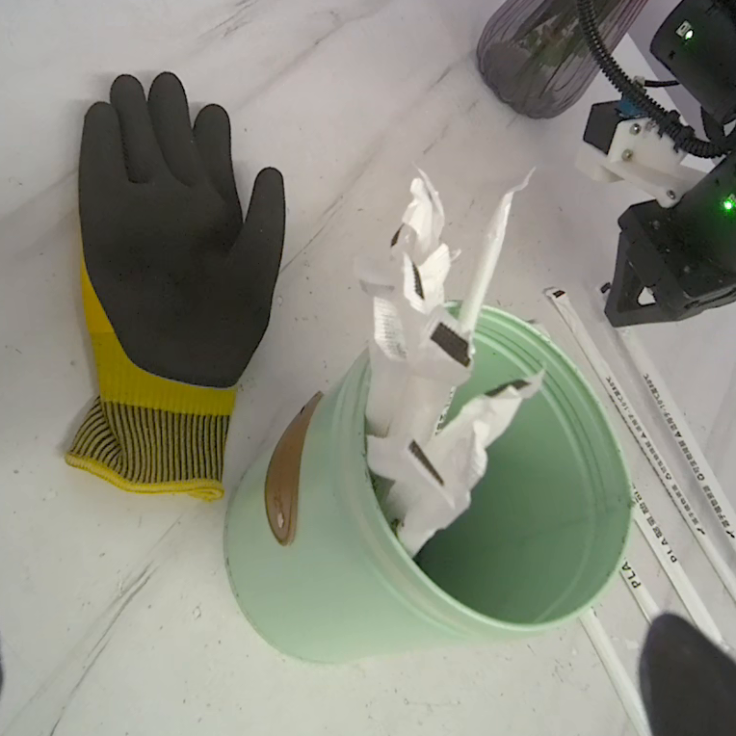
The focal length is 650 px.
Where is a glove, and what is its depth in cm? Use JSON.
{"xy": [180, 265], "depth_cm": 35.8}
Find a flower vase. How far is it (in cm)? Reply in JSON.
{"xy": [533, 53], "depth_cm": 54.5}
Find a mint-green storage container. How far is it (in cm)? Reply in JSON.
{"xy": [334, 594], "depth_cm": 22.5}
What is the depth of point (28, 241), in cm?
34.8
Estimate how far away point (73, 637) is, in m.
0.277
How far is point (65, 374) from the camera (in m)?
0.325
